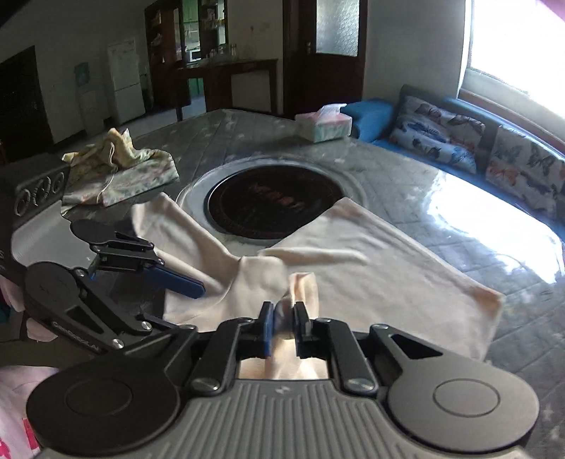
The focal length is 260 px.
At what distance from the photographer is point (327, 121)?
22.41 inches

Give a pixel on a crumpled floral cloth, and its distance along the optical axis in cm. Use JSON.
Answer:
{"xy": [120, 169], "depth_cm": 51.7}

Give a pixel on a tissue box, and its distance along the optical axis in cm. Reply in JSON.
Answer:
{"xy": [323, 127], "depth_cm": 57.2}

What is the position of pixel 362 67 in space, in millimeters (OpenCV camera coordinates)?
(656, -1451, 1718)

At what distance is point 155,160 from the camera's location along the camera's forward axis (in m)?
0.534

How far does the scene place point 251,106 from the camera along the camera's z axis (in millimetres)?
2707

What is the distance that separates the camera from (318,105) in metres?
2.327

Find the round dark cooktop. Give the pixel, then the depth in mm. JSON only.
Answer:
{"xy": [272, 204], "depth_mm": 413}

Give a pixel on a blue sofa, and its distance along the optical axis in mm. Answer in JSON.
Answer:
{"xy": [371, 116], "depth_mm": 1323}

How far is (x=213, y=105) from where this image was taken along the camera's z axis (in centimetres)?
289.6

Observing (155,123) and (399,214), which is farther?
(155,123)

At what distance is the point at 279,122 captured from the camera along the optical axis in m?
0.723

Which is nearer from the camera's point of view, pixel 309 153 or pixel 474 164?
pixel 309 153

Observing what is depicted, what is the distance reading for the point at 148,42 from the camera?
311.4cm

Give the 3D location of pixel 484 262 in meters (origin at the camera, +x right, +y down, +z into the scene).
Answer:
(0.304, 0.028, 0.308)

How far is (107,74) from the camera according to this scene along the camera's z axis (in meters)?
2.749

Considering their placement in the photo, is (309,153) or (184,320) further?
(309,153)

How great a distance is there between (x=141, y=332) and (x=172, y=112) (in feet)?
14.314

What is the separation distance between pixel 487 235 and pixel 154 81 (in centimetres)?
511.3

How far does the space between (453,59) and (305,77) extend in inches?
59.12

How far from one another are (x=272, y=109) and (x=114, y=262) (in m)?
2.789
